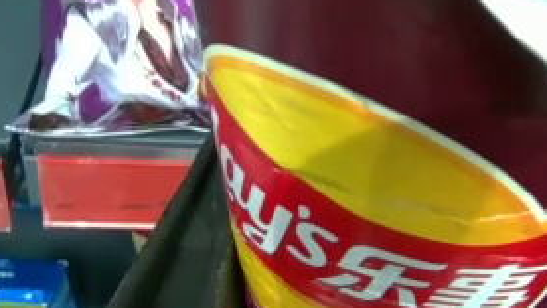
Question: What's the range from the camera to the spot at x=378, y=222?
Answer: 6.6 centimetres

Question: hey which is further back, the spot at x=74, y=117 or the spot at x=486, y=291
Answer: the spot at x=74, y=117

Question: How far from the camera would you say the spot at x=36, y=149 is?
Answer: 34.6 centimetres

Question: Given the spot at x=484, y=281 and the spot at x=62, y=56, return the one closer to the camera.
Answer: the spot at x=484, y=281

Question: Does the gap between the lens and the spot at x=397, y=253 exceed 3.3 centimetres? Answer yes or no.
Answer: yes

